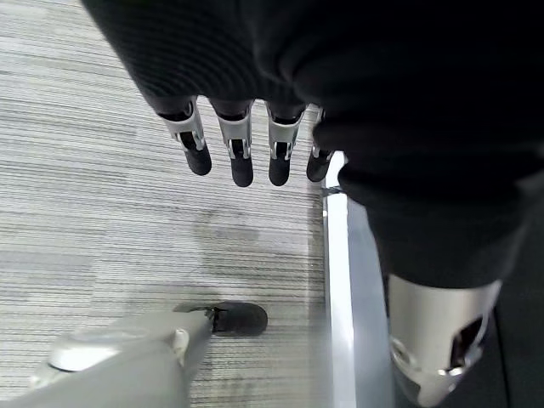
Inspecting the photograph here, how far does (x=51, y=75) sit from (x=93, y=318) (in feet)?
1.64

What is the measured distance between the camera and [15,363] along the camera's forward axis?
436 millimetres

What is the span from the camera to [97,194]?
0.52m

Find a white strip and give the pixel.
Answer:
[339, 288]

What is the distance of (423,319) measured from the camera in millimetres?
70

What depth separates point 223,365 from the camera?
0.49 m

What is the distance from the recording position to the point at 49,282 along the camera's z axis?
1.553 feet

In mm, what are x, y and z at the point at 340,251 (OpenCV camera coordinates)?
(110, 56, 467)

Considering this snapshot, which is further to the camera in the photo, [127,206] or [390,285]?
[127,206]

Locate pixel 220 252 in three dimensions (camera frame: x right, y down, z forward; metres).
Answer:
(-0.115, 0.067, 0.532)

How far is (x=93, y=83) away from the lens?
56.0 centimetres

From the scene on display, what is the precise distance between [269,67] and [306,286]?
20.43 inches

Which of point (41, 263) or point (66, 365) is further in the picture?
point (41, 263)

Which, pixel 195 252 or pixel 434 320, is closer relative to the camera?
pixel 434 320

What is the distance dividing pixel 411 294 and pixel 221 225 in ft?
1.63

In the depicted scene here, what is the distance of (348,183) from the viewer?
68 mm

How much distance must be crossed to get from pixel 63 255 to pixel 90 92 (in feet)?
1.11

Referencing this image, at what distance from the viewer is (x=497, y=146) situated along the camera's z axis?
0.05 meters
